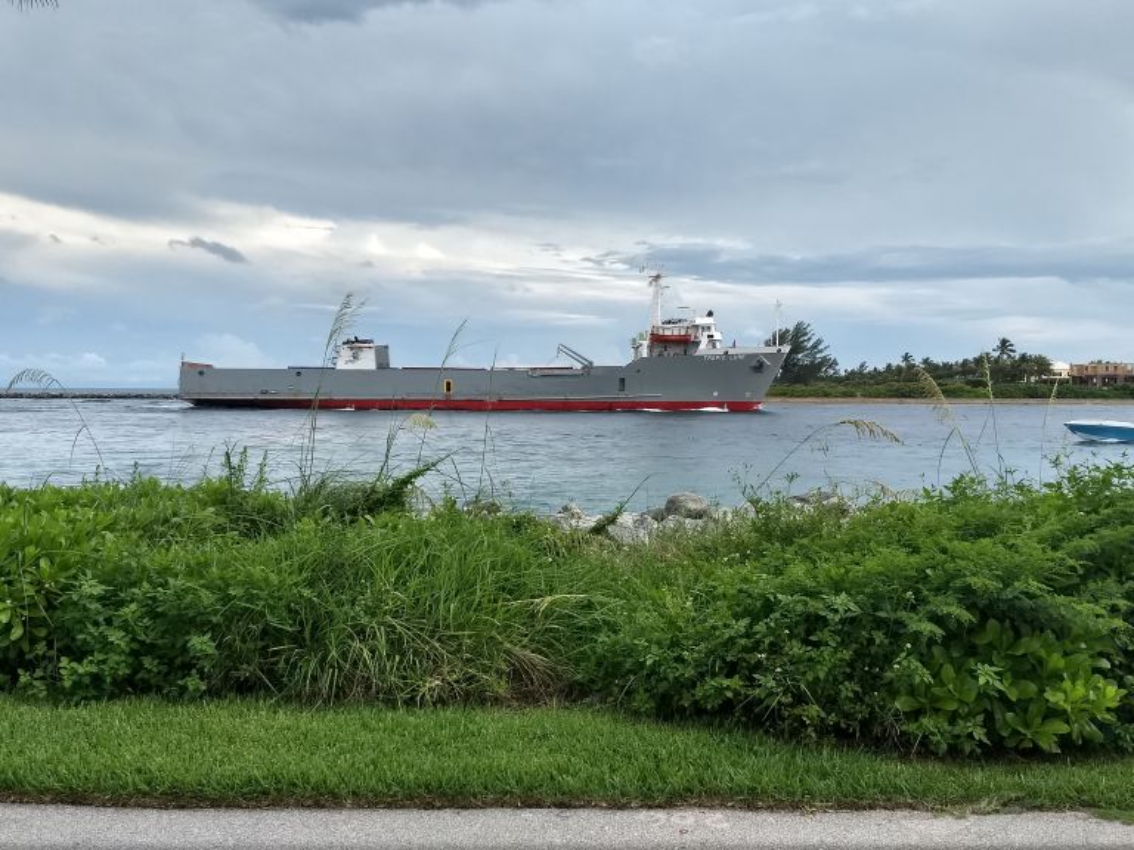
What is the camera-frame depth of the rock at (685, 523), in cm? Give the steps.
Edge pixels: (658, 523), (704, 523)
Physical size across the view ~ 37.3 cm
Size in the image = 704 - 658 = 46 px
Focal length ~ 940 px
Depth = focal length * physical size / size in the image = 940 * 37.3 / 46 = 762.2 cm
